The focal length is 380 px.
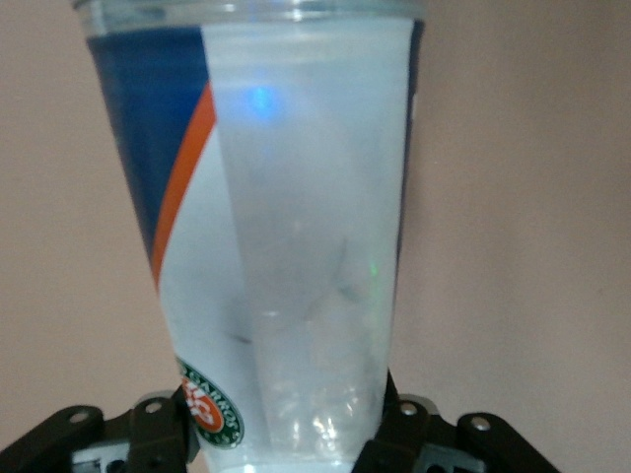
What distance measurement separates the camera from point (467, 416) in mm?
110

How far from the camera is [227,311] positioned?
3.18 inches

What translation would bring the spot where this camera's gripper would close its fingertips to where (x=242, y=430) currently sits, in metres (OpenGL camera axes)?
(-0.010, 0.012, 0.064)

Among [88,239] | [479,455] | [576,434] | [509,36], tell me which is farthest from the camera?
[576,434]

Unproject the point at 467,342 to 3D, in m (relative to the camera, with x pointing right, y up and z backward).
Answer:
(0.099, -0.068, -0.253)

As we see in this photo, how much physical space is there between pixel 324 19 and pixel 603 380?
30.4cm

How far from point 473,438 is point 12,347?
0.309 metres

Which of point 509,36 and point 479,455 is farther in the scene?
point 509,36

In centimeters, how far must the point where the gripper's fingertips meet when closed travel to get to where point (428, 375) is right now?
13.5

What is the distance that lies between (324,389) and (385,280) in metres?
0.033

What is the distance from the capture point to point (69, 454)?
0.305 feet

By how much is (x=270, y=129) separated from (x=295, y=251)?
0.024m

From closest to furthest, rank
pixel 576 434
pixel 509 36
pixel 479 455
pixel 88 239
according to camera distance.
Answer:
pixel 479 455 < pixel 509 36 < pixel 88 239 < pixel 576 434

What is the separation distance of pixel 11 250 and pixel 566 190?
34.3 cm

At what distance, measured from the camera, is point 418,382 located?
265 mm

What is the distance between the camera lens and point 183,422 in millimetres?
112

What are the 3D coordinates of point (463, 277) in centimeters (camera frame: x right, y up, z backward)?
(9.1, -2.3, -23.8)

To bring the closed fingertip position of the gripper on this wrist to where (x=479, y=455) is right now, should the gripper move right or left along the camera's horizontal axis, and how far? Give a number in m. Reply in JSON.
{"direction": "right", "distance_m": 0.051}

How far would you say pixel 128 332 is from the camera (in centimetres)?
26.0

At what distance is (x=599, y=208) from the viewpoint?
0.221 metres

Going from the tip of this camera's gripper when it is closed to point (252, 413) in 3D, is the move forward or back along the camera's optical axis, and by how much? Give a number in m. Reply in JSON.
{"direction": "back", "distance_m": 0.070}

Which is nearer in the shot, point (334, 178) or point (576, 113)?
point (334, 178)

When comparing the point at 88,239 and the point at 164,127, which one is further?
the point at 88,239

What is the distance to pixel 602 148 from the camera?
0.210m

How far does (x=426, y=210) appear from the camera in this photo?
0.225m

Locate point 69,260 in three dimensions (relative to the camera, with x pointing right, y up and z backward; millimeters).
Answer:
(-161, -13, -244)

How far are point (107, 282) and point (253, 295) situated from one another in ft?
0.691
